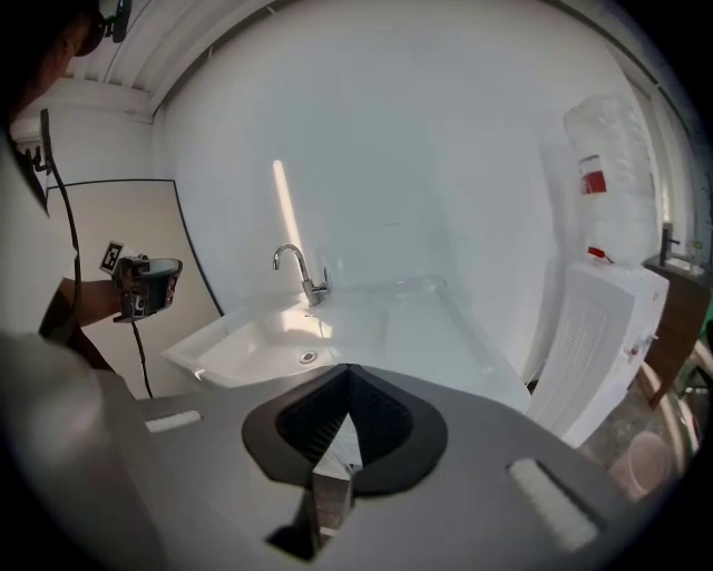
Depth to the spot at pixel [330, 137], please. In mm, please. I'd say 522 mm.
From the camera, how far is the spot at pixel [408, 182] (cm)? It's roughly 51.6 cm from the lens.
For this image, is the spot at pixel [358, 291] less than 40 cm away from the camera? No.
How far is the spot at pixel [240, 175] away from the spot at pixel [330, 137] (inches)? approx 19.3 in
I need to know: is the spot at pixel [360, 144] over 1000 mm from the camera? No.
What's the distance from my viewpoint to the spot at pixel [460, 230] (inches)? 20.4 in, roughly.
